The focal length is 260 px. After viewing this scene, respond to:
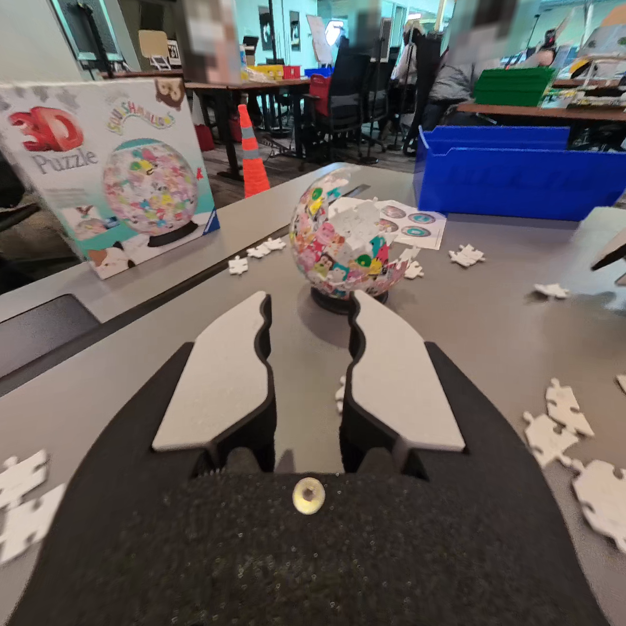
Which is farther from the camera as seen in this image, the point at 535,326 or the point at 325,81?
the point at 325,81

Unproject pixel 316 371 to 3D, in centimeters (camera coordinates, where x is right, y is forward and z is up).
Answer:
(0.3, 23.3, -5.2)

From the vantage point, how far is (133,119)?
29.9 cm

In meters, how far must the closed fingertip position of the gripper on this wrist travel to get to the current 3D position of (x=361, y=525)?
0.11

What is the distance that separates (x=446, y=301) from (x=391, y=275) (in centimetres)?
10.7

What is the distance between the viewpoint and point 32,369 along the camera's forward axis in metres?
0.24

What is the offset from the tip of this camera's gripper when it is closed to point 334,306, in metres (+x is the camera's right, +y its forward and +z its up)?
(0.025, 0.143, -0.003)

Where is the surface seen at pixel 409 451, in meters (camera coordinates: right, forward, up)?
(0.022, 0.061, -0.032)

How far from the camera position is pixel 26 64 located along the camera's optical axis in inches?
137.36

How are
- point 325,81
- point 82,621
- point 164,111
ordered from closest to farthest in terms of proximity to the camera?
point 82,621 < point 164,111 < point 325,81

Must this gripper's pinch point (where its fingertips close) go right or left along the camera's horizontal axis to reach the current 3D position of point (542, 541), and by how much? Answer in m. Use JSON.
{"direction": "right", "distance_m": 0.042}

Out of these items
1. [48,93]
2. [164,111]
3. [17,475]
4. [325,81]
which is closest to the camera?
[17,475]

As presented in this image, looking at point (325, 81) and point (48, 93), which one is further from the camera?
point (325, 81)

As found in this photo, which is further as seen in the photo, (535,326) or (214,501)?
(535,326)

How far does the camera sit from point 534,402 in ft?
0.68

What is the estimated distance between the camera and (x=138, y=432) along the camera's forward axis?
0.209 feet

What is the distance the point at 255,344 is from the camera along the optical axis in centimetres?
9.1

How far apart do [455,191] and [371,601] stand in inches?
20.95

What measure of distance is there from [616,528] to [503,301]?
20.5 cm

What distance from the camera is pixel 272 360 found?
24.3 cm

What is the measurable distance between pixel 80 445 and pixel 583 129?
6.535 ft

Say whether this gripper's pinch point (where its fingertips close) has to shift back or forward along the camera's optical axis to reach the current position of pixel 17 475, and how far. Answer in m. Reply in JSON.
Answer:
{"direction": "forward", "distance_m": 0.031}

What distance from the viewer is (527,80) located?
115.2 centimetres

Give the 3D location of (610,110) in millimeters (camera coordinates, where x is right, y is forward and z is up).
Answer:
(1222, 1078, 833)

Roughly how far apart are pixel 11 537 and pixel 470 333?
36.5cm

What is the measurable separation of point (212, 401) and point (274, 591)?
0.04 meters

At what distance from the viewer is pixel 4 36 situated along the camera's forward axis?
3.32m
